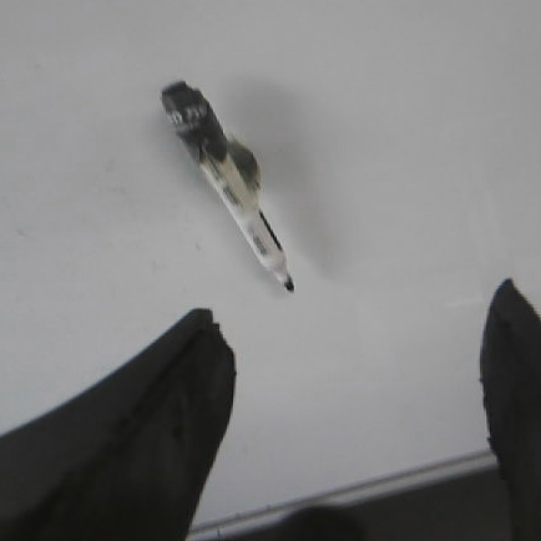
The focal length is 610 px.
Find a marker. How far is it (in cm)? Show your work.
Pixel: (228, 166)
Edges: (175, 84), (281, 246)
Size in pixels = sqrt((281 - 175)**2 + (246 - 84)**2) = 194 px
Real size ~ 10.4 cm
Distance = focal length * real size / size in pixels = 610 * 10.4 / 194 = 32.7 cm
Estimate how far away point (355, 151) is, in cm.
34.6
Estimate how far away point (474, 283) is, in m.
0.397
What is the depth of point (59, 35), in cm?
29.6
